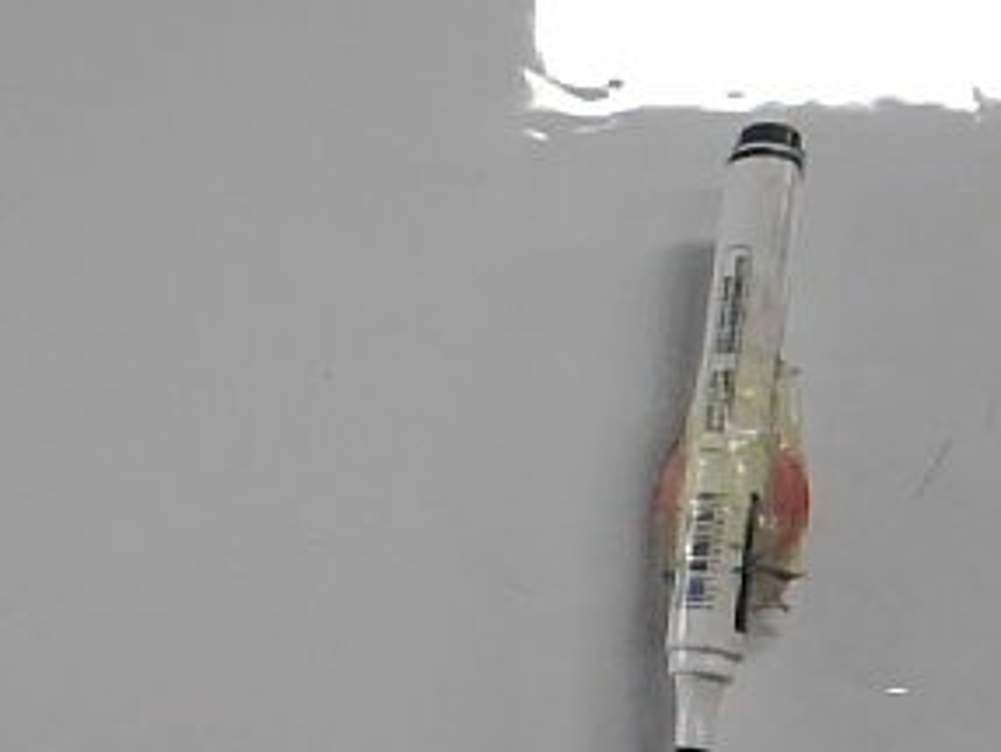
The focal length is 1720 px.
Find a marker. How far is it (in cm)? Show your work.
Location: (740, 498)
Opposite edges: (726, 693), (764, 124)
Apparent size = √((764 − 726)² + (693 − 124)²) = 570 px
True size ≈ 11.6 cm
Distance from the camera = focal length × true size / apparent size = 1720 × 11.6 / 570 = 35.0 cm
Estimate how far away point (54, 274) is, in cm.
37.6
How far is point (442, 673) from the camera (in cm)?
35.1
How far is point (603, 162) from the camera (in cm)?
38.2
